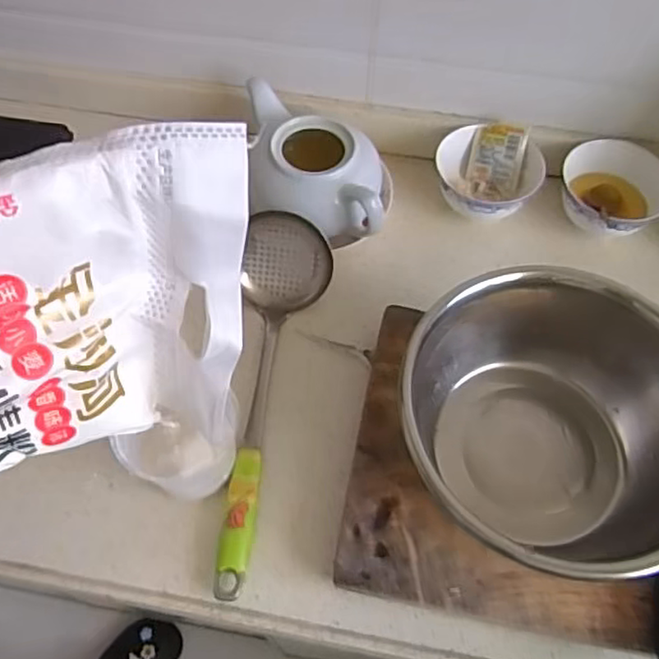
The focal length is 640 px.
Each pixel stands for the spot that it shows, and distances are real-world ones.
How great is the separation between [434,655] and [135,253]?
1.212ft

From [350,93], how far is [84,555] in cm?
53.5

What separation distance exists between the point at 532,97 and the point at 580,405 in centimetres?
33.7

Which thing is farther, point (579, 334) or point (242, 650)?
point (242, 650)

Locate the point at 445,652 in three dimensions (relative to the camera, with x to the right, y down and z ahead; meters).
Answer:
(0.089, 0.248, 0.488)

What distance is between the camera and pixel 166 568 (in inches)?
20.40

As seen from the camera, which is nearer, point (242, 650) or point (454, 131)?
point (454, 131)

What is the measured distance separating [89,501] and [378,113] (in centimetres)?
49.8

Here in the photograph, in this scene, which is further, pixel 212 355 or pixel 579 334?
pixel 579 334

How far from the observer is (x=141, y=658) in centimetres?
107.4

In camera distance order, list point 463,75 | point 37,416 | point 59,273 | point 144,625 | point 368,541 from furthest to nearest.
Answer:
point 144,625 > point 463,75 > point 368,541 > point 37,416 > point 59,273

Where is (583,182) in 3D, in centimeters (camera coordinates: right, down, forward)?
(28.5, -16.4, 71.3)

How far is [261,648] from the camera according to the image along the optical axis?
1134 mm

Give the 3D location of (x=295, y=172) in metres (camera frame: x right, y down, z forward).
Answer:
(-0.033, -0.151, 0.615)

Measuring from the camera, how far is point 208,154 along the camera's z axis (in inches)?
13.33

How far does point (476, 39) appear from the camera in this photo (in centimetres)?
64.7

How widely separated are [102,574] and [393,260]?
0.41 metres

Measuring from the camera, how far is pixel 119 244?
1.177 ft

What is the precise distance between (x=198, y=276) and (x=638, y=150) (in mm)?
538

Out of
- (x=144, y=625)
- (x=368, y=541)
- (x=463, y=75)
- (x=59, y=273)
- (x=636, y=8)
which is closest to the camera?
(x=59, y=273)

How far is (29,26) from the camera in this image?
0.70m

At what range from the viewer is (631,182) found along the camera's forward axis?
2.308 feet

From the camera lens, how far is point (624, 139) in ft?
2.25
